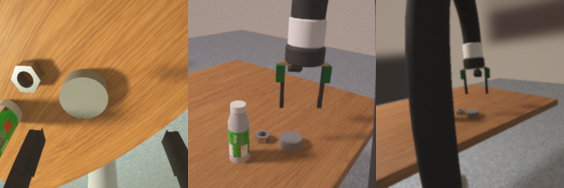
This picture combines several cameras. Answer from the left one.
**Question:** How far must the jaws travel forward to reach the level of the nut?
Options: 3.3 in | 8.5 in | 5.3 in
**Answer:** 3.3 in

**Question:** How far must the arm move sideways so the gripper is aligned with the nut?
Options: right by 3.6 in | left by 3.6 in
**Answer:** left by 3.6 in

